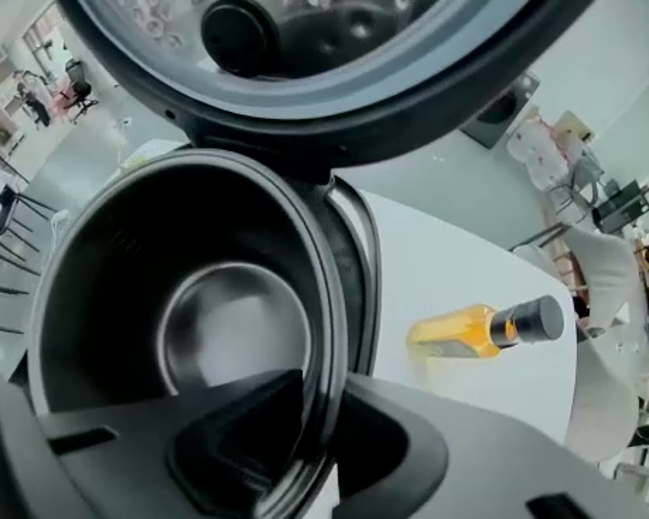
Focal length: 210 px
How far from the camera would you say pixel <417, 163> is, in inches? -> 61.2 inches.
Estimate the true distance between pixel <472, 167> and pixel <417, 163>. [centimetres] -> 58.7 centimetres.
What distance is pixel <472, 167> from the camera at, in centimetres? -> 162.4 centimetres.
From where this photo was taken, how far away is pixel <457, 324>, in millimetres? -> 191 millimetres.
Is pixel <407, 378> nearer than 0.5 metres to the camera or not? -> Yes.
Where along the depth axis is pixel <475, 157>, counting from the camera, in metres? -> 1.683 metres.
